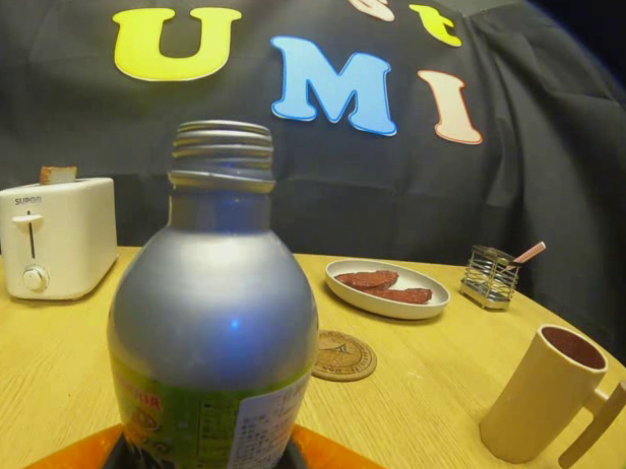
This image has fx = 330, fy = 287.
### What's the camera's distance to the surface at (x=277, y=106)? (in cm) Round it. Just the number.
77

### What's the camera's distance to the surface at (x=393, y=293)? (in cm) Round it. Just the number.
49

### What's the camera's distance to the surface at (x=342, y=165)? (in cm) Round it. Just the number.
85

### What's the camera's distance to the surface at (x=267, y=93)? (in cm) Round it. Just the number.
74

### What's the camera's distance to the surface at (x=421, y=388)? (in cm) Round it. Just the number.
28

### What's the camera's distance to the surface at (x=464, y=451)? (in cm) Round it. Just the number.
19

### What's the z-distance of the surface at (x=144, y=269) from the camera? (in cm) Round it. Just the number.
8

